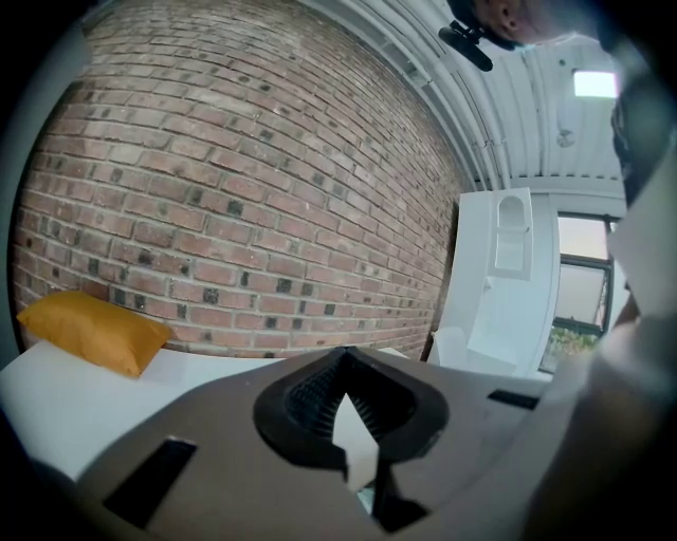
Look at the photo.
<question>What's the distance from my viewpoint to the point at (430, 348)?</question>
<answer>117.1 centimeters.</answer>
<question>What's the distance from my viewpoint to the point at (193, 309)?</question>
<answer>31.4 centimeters.</answer>
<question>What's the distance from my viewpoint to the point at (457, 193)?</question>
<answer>117.3 centimeters.</answer>
